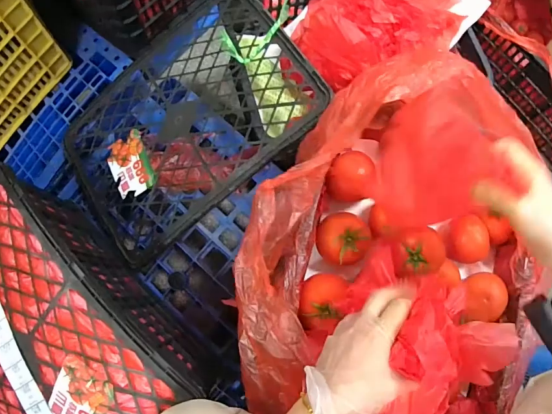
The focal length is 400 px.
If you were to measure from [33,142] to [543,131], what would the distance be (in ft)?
4.140

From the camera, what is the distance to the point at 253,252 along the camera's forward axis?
426 millimetres

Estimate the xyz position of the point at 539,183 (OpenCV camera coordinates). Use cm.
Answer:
(24.4, -2.3, 31.4)

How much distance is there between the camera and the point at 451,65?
1.213 ft

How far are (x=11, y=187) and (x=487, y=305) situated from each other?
69.5cm

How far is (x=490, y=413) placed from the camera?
439 millimetres

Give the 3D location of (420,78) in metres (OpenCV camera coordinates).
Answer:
(0.142, -0.130, 0.368)

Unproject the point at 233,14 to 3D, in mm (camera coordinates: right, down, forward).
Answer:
(-89, -354, 680)

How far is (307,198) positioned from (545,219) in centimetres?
25.6

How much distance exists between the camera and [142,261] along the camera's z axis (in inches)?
29.02

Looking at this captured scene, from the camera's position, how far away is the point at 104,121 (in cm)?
76.0

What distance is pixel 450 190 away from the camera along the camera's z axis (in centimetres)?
37.4

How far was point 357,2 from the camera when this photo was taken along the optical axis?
0.712 m

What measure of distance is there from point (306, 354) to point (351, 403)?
5.27 inches

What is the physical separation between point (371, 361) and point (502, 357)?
11.5 centimetres

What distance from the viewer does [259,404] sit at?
43.4 cm

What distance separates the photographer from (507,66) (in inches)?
32.40
